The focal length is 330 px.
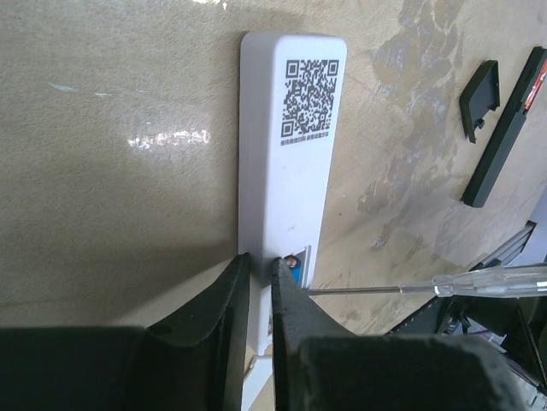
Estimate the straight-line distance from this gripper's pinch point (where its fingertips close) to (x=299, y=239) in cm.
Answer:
2.0

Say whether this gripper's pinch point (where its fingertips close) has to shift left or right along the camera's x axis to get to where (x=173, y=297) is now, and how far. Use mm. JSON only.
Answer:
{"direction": "left", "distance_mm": 37}

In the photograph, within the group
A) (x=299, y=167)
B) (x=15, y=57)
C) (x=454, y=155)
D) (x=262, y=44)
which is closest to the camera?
(x=15, y=57)

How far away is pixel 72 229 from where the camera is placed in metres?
0.104

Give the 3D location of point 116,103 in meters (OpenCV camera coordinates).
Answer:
(-0.048, -0.031, 0.097)

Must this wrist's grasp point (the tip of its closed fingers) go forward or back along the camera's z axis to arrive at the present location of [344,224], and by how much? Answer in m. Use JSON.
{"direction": "forward", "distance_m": 0.061}

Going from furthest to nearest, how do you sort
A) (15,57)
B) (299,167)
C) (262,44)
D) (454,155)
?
1. (454,155)
2. (299,167)
3. (262,44)
4. (15,57)

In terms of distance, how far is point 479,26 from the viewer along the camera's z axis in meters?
0.213

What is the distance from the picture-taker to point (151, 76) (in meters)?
0.100

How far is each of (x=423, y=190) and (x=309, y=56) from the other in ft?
0.633

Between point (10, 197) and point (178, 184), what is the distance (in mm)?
49

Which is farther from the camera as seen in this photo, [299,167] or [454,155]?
[454,155]

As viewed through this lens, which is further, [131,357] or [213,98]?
[213,98]

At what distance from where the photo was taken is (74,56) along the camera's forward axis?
86mm

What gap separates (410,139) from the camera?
0.714ft

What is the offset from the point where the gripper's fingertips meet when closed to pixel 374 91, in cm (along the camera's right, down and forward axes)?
(5.8, -8.5, 2.4)

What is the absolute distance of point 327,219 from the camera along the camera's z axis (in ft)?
0.638

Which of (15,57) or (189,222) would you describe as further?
(189,222)

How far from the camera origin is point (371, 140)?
0.189m

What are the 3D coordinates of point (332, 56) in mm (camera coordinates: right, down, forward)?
(19, -52, 114)

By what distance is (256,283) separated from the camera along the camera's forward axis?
5.82 inches

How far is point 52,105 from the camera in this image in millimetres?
88

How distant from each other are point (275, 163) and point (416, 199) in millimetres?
182

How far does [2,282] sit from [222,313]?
7.0cm

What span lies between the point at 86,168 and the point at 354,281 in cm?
20.3

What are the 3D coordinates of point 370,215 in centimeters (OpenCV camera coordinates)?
(6.2, 0.5, 22.5)

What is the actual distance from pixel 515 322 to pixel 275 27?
516 mm
